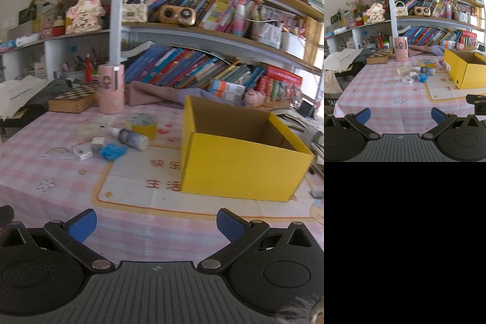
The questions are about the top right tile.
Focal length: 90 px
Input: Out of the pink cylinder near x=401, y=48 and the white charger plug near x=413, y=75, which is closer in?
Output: the white charger plug
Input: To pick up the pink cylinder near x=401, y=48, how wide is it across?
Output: 8.7 cm
